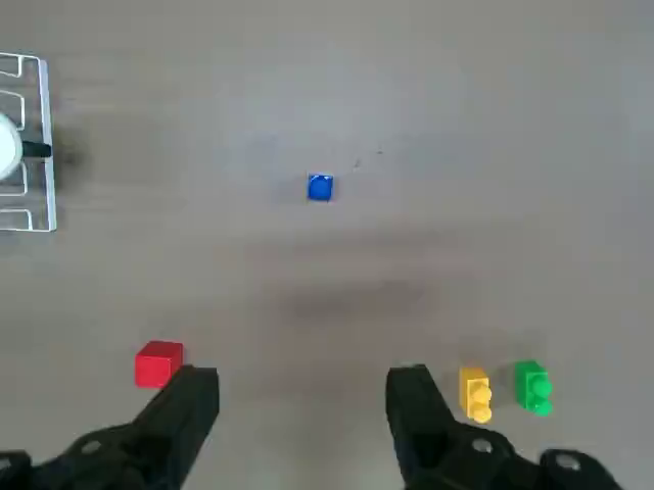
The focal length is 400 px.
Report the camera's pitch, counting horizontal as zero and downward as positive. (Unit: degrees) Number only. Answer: 80
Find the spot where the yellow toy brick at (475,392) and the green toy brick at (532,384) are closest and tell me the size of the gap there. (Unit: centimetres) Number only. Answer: 5
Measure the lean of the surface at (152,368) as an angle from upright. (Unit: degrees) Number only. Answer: 89
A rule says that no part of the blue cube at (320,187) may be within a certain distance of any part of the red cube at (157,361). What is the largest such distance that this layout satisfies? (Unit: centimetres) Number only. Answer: 28
